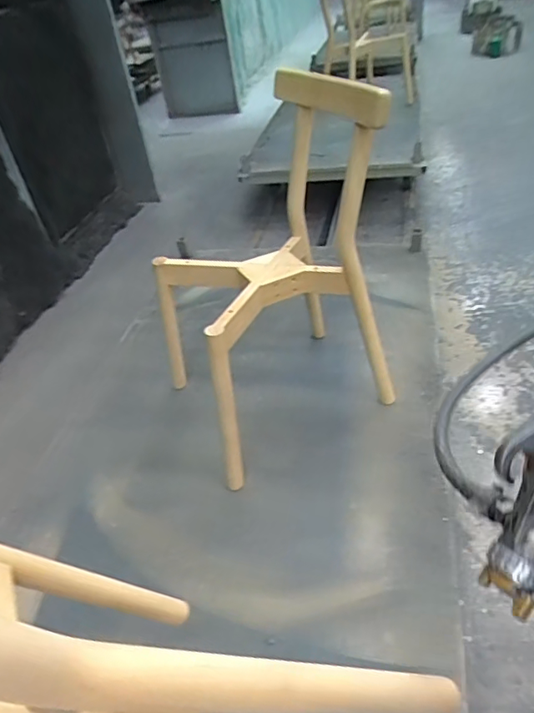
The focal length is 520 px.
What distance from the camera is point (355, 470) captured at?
4.172 ft

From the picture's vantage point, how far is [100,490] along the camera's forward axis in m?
1.28

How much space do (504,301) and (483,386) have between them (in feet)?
2.40

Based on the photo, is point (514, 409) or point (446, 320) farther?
point (446, 320)

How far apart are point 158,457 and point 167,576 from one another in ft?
1.23

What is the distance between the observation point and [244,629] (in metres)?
0.99

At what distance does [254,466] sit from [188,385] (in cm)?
42.5

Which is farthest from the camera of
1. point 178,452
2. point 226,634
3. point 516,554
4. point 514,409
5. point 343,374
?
point 514,409

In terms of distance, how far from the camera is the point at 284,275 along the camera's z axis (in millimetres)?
1201

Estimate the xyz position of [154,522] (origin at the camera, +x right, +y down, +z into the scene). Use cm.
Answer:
(-25.8, 38.1, 119.2)

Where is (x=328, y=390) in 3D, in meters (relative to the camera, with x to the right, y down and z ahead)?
(0.179, 0.098, 1.506)

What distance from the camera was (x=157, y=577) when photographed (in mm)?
1099

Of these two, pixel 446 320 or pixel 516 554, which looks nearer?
pixel 516 554

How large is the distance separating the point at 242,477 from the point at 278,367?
0.45 meters

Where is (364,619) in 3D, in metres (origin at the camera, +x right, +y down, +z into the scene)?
(0.187, 0.505, 0.995)

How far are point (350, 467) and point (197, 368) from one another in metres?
0.59

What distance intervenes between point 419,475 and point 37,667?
1.05m

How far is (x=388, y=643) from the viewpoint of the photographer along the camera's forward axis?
967 mm

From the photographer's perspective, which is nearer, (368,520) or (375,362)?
(368,520)

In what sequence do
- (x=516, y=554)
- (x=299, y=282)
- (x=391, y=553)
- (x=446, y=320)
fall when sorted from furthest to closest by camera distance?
(x=446, y=320) → (x=299, y=282) → (x=391, y=553) → (x=516, y=554)

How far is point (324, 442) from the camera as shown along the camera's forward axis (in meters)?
1.35

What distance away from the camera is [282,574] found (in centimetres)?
106.6

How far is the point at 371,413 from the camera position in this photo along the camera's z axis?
142.1 centimetres
